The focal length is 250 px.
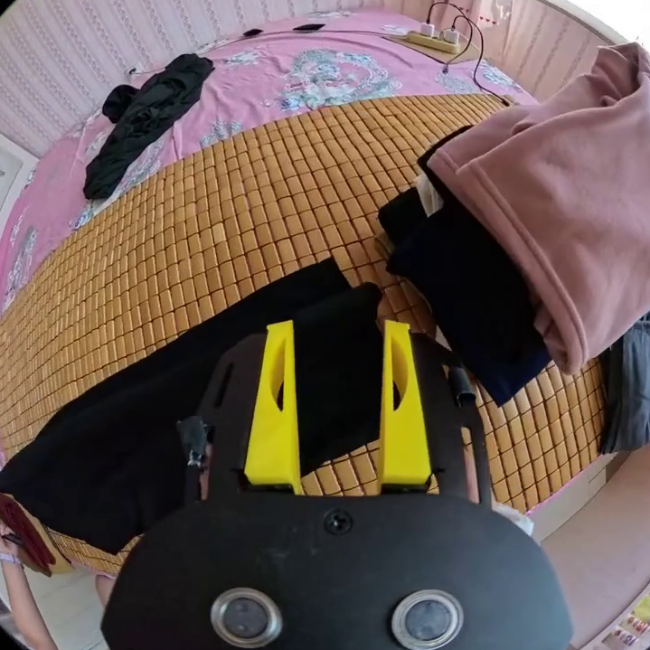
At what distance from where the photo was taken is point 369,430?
0.977ft

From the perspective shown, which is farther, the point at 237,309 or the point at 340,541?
the point at 237,309

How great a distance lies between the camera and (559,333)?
0.490ft

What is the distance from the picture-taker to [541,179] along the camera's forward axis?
11.1 cm

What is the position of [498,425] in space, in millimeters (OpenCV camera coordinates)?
(240, 141, 286)

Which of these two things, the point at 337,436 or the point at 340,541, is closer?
the point at 340,541

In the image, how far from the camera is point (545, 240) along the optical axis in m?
0.124

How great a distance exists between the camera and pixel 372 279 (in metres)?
0.337

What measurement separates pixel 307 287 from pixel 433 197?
0.201 metres

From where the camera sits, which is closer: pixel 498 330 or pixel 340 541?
pixel 340 541

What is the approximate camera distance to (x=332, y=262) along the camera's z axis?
0.354 meters

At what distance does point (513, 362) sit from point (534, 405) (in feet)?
0.425

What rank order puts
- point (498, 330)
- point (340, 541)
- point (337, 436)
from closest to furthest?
1. point (340, 541)
2. point (498, 330)
3. point (337, 436)

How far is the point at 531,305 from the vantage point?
17.2 cm

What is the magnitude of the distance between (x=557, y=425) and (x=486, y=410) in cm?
14.4

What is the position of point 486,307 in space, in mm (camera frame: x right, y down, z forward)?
(164, -18, 225)

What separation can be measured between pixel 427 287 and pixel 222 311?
0.277m

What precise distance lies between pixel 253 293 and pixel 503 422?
1.326 feet

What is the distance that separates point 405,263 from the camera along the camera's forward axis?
256mm

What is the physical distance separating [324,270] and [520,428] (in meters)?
0.370

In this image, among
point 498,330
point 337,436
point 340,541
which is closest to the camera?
point 340,541

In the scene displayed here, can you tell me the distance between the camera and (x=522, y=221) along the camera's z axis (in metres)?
0.129

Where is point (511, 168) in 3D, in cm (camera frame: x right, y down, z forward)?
(12.1, -10.3, 11.9)
